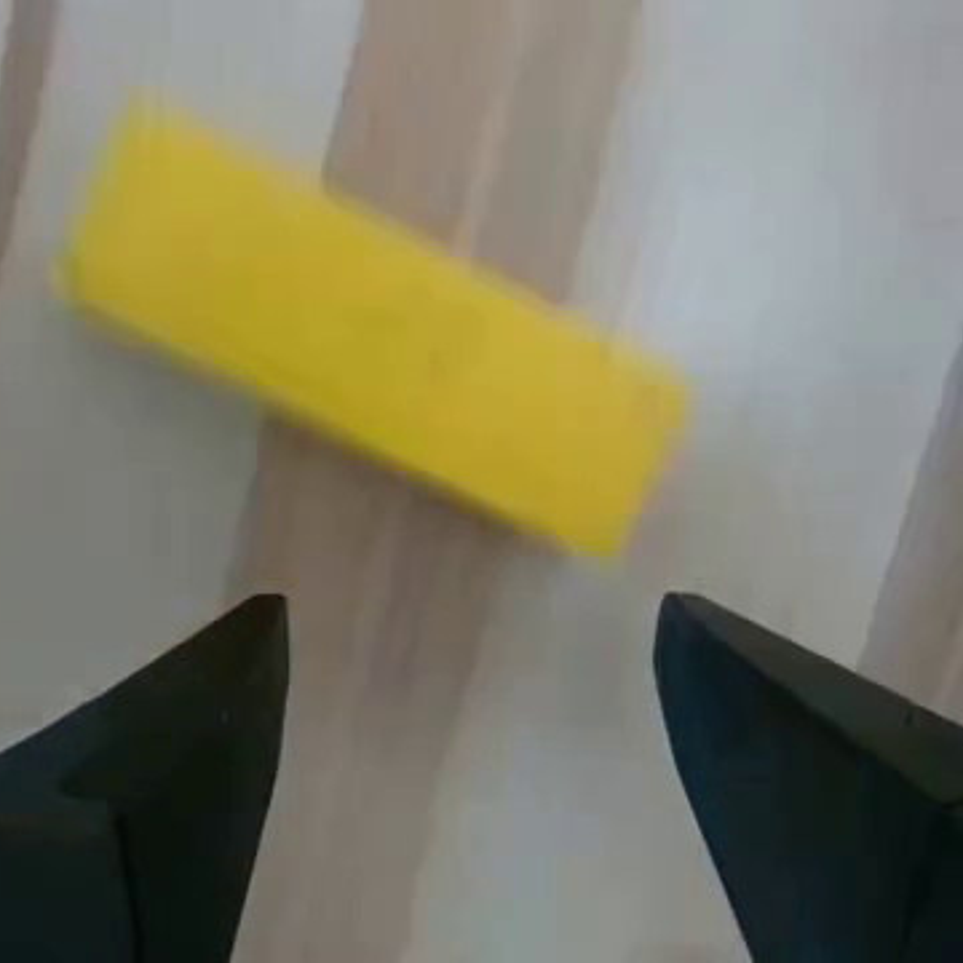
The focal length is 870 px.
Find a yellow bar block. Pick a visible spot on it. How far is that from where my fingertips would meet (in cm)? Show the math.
Where the fingertips would meet: pixel (483, 636), depth ≈ 10.9 cm
Yellow bar block: pixel (389, 343), depth ≈ 10.4 cm
Ahead = object depth − fingertip depth = 10.4 − 10.9 = -0.5 cm
Right of the fingertips ≈ -1.2 cm
Down from the fingertips ≈ -3.6 cm
Total distance = √(ahead² + right² + down²) = √((-0.5)² + (-1.2)² + (-3.6)²) = 3.8 cm
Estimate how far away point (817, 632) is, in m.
0.125
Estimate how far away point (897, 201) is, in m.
0.118
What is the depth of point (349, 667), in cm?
12.7
